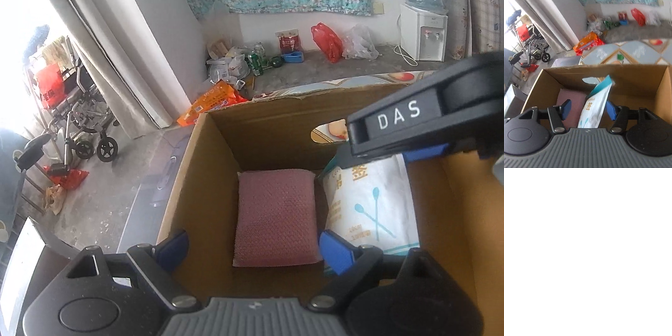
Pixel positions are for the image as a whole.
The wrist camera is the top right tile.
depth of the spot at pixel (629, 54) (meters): 0.293
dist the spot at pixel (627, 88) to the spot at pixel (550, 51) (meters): 1.858
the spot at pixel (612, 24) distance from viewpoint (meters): 1.276
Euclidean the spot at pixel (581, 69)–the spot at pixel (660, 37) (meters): 1.195
